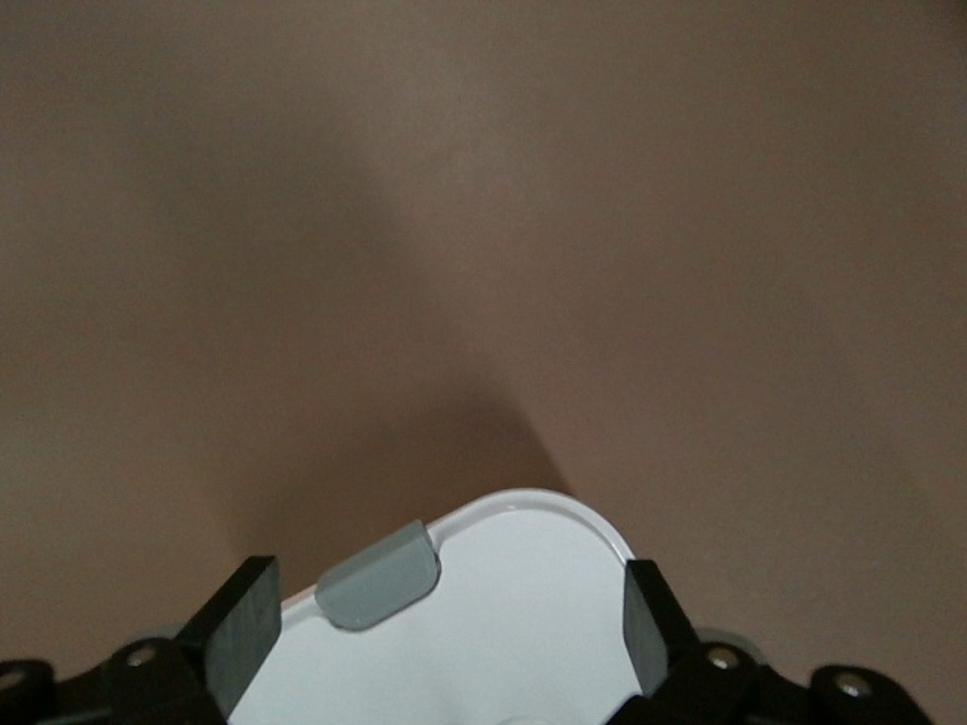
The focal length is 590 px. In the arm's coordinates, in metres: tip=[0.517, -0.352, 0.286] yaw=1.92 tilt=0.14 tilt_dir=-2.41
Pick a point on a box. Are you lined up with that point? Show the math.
Box: pixel (499, 635)
Where the gripper would land: (484, 500)
Error right in the image ~ 0.006 m
Error up in the image ~ -0.067 m
Image right, in the arm's axes = (cos(yaw), sin(yaw)) = (cos(1.92), sin(1.92)) = (-0.342, 0.940)
Image up, in the arm's axes = (-sin(yaw), cos(yaw)) = (-0.940, -0.342)
Move = error right * image right + error up * image up = 0.006 * (-0.342, 0.940) + (-0.067) * (-0.940, -0.342) = (0.061, 0.029) m
Goal = tip + move = (0.517, -0.352) + (0.061, 0.029) = (0.578, -0.323) m
Distance to move = sqrt(0.061**2 + 0.029**2) = 0.068 m
Lined up (within 0.02 m)? 0.068 >= 0.02, so no
